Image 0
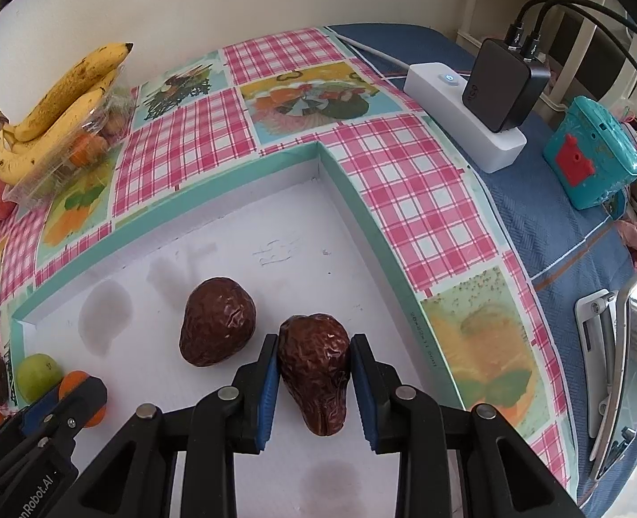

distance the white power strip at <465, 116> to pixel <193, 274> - 216 millimetres
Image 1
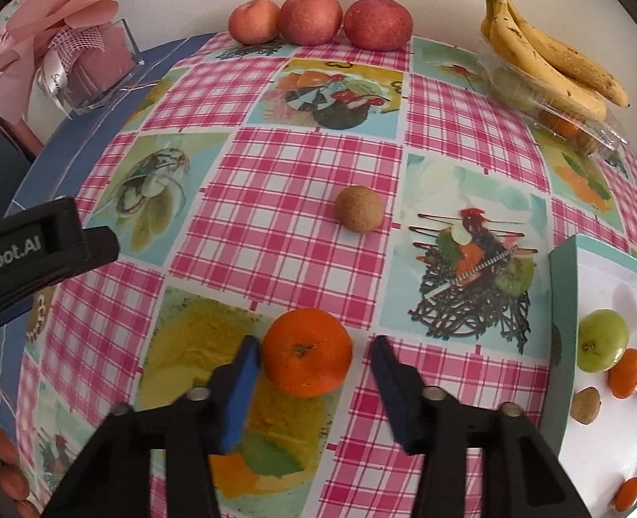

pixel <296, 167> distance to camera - 169 millimetres
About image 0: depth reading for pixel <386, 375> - 85 millimetres
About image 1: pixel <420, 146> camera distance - 168 millimetres
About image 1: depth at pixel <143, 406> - 118 millimetres
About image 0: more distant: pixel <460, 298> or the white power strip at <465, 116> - the white power strip at <465, 116>
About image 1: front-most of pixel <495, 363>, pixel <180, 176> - pixel <495, 363>
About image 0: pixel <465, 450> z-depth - 56 millimetres
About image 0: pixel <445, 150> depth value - 168 millimetres
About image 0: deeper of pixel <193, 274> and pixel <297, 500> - pixel <193, 274>
